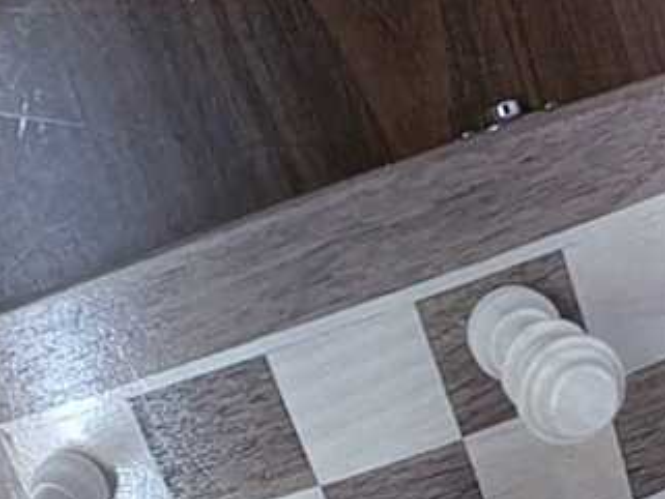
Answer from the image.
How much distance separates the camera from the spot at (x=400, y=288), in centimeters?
13.3
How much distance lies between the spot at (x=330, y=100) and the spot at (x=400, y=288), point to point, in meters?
0.048
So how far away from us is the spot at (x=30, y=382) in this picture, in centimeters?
13.8
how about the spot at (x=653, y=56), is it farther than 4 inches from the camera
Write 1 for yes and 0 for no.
1
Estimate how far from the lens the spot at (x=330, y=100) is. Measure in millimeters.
154
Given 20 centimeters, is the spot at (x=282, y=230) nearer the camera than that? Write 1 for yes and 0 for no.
1
